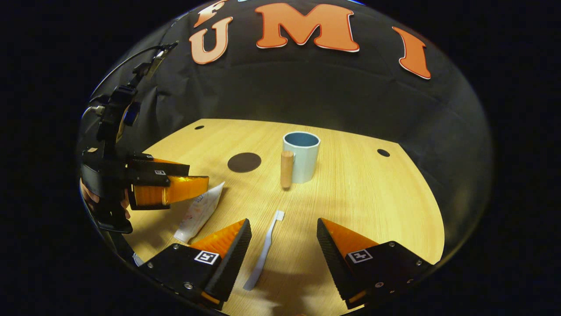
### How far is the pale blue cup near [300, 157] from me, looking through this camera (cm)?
24.4 centimeters

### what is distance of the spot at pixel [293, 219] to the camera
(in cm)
20.8 centimeters

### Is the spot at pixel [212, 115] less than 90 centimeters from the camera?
yep

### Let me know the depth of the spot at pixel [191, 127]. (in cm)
63.2 centimeters

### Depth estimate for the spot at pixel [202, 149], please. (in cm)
40.6 centimeters

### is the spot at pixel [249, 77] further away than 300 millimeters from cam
yep

